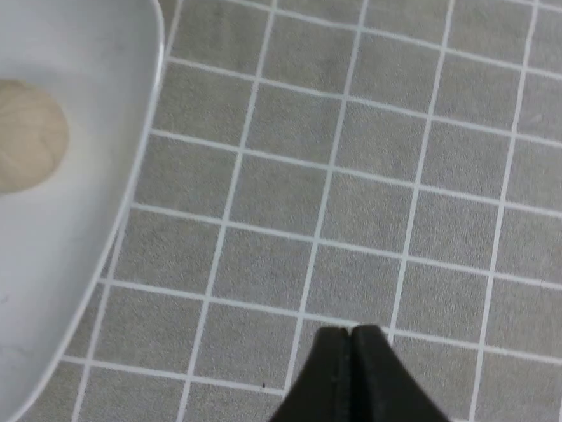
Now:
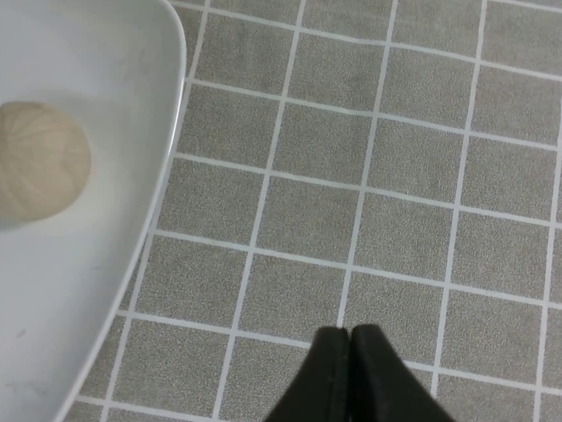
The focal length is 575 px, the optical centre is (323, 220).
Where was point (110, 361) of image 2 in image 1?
[92, 325]
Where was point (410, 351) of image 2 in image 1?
[369, 315]
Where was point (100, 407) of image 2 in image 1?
[81, 366]
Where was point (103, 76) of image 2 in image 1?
[81, 51]
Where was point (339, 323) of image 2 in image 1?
[305, 291]
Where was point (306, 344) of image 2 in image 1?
[275, 310]
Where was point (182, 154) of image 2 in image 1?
[157, 130]
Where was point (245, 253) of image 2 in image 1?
[218, 226]
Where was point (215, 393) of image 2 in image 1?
[190, 352]
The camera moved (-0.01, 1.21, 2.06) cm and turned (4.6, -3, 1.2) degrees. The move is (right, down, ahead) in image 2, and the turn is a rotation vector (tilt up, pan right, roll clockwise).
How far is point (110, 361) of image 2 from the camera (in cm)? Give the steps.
Same point in image 1: (92, 325)
Lens distortion: small
With the camera's turn undone = (92, 325) rotated by (-4.6, 3, -1.2) degrees = (125, 376)
Parallax in x = 125 - 110 = 15 px
Pixels from centre = 125 - 323 = -198 px
Depth = (focal length × move right - pixels from centre × move ahead) / parallax = (575 × (-0.01) - (-198) × 2.06) / 15 = (-5.75 - (-407.88)) / 15 = 402.13 / 15 = 26.8 cm
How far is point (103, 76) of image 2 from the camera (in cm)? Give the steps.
Same point in image 1: (81, 51)
Lens distortion: small
With the camera's turn undone = (81, 51) rotated by (-4.6, 3, -1.2) degrees = (117, 108)
Parallax in y = 108 - 76 = 32 px
Pixels from centre = 108 - 220 = -112 px
Depth = (focal length × move down - pixels from centre × move ahead) / parallax = (575 × 1.21 - (-112) × 2.06) / 32 = (695.75 - (-230.72)) / 32 = 926.47 / 32 = 29.0 cm
